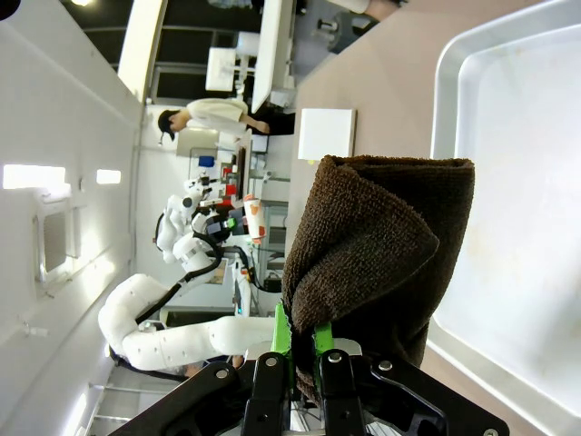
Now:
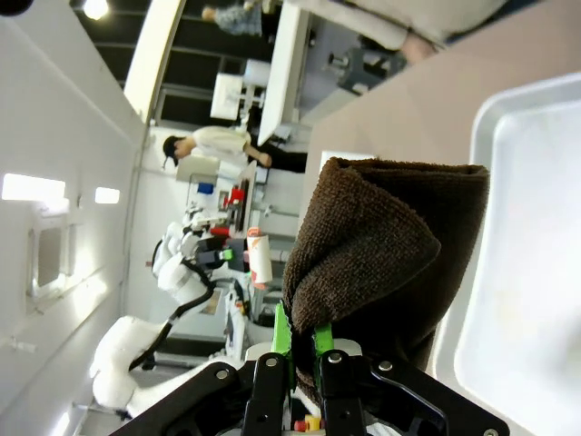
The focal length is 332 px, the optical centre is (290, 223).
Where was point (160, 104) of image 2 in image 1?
[155, 82]
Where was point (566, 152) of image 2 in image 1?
[527, 84]
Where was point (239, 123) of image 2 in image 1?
[235, 94]
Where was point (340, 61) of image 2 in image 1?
[329, 26]
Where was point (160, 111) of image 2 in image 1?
[155, 89]
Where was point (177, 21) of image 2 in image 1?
[166, 1]
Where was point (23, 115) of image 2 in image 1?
[18, 106]
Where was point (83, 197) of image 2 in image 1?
[84, 180]
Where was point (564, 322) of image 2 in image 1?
[535, 253]
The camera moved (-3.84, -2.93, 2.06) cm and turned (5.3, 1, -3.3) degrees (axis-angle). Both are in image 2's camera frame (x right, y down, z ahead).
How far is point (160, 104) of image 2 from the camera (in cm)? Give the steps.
In image 1: (155, 82)
Lens distortion: too large to triangulate
Estimated depth ≈ 514.9 cm
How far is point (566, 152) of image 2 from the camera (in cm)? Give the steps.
In image 1: (527, 84)
Lens distortion: too large to triangulate
Estimated depth ≈ 24.0 cm
